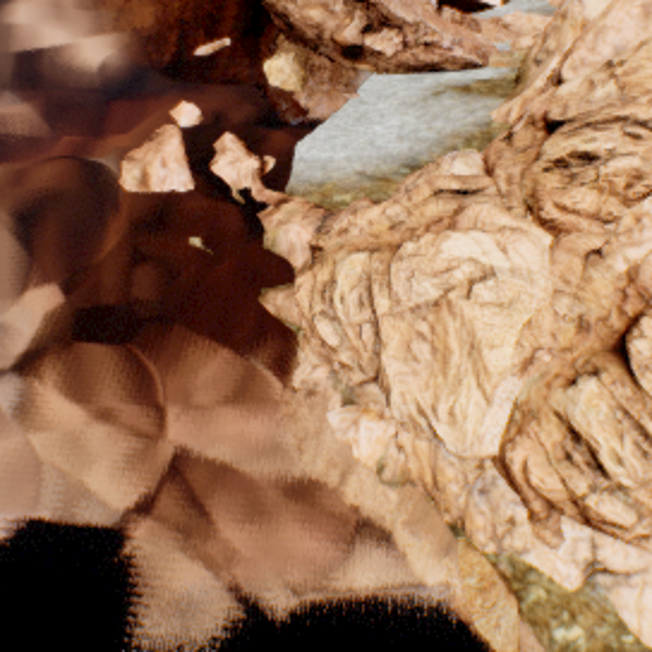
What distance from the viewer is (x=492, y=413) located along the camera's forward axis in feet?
24.9

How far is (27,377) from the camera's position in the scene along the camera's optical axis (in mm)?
8866

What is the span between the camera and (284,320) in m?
10.1

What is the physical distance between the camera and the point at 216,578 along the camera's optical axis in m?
7.62

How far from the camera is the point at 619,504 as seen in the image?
23.2 feet

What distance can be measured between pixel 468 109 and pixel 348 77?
3068mm

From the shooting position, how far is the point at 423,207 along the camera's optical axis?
899 centimetres

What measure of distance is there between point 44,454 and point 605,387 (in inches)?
218

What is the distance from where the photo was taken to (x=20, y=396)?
8.68 m

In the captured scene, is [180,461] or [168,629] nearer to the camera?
[168,629]

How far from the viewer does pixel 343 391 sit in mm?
9226

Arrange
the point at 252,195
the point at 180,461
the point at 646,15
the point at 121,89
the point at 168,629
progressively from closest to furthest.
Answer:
the point at 168,629, the point at 180,461, the point at 646,15, the point at 252,195, the point at 121,89

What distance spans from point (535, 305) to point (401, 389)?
160 cm

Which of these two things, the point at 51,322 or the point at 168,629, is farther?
the point at 51,322

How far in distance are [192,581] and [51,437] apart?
2159mm

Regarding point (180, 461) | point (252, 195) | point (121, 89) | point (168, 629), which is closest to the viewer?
point (168, 629)

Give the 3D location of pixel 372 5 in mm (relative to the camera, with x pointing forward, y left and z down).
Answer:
(14955, -972, -6654)

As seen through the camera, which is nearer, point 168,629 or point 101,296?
point 168,629

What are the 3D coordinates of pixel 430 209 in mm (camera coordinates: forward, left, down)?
(8955, -1222, -1411)

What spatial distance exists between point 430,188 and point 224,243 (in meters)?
3.44

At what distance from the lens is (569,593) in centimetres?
795

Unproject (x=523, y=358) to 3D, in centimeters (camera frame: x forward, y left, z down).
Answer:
(758, -188, 24)

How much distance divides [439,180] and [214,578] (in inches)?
194
